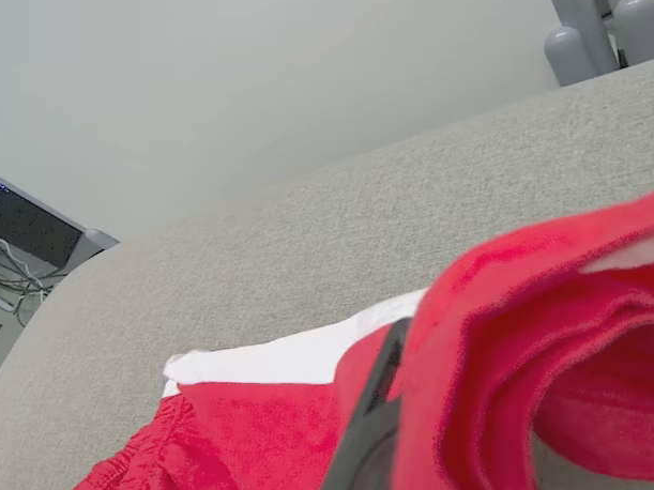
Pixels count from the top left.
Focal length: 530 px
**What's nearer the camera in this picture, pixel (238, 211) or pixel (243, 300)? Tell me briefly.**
Pixel (243, 300) is closer to the camera.

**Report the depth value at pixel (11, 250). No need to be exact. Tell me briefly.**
I'd estimate 169 centimeters.

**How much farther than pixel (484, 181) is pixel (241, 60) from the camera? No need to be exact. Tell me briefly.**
Just about 41 centimeters.

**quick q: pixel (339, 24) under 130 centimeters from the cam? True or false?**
true

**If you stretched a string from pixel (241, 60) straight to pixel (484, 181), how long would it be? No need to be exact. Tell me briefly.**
~49 centimeters

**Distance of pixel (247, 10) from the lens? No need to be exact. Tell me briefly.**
It's 64 centimeters away.

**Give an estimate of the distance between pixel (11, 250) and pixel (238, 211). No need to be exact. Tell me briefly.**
Close to 149 centimeters.

